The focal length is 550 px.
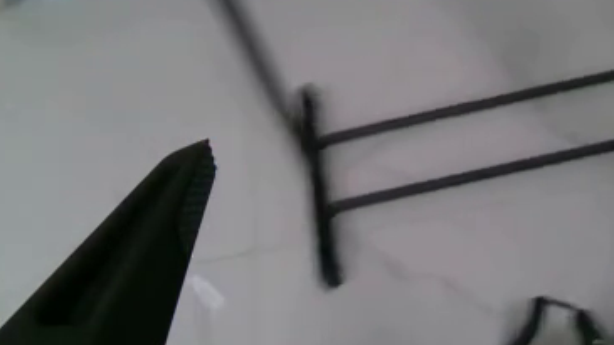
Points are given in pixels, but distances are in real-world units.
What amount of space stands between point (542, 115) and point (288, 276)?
0.53 meters

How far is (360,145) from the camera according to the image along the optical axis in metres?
1.01

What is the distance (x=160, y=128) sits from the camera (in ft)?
3.73

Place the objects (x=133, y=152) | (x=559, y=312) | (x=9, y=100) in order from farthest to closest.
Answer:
(x=9, y=100) → (x=133, y=152) → (x=559, y=312)

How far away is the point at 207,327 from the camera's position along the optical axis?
2.959 feet

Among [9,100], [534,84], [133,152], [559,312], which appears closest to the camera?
[559,312]

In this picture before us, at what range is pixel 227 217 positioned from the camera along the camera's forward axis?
99.5 cm

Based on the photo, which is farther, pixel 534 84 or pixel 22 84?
pixel 22 84

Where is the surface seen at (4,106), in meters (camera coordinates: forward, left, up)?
(1.266, 0.642, 0.141)

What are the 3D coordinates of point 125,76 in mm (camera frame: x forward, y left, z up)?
(1230, 381, 205)

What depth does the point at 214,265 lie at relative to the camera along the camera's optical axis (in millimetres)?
954

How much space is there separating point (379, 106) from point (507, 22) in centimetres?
32.3

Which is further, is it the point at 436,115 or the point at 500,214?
the point at 436,115

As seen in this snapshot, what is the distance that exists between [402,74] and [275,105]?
0.36 meters

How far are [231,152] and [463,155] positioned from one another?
434mm

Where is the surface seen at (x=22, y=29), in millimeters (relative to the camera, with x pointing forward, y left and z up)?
(1378, 660, 337)

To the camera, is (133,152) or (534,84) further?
(133,152)

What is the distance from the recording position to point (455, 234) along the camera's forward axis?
87.3 centimetres

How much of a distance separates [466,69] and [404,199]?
304 millimetres

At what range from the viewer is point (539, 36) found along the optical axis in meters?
1.03

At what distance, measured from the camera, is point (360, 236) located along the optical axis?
91.4cm

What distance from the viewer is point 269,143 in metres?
1.05

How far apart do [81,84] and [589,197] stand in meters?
1.05
